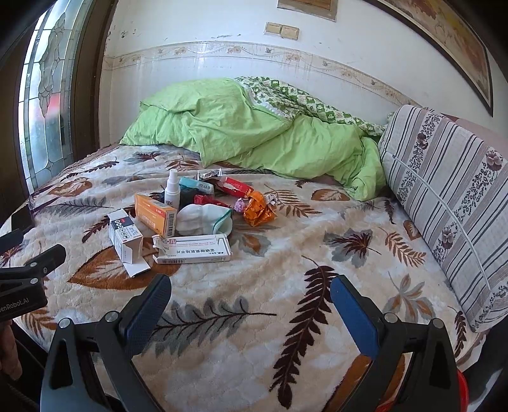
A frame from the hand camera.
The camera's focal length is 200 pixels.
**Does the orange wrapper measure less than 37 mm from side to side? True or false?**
false

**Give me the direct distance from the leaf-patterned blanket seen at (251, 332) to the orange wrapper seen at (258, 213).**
220 mm

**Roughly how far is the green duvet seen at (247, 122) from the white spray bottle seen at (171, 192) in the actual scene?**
434 mm

